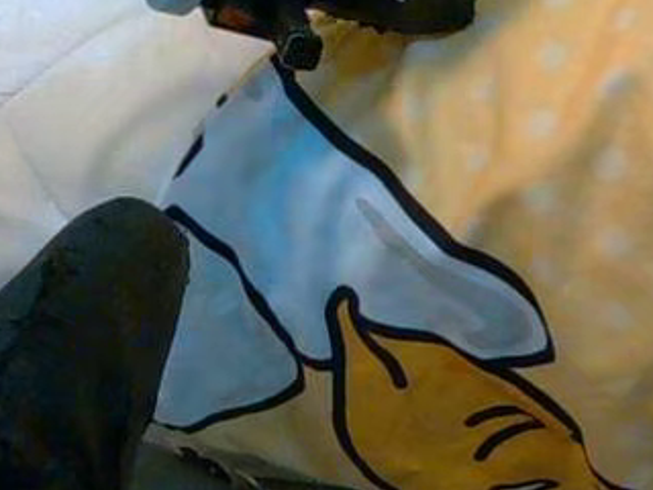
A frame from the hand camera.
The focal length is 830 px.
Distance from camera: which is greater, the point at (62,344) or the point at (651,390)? point at (651,390)
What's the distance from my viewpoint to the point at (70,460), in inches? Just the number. 3
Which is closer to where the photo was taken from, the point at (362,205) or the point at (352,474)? point at (362,205)
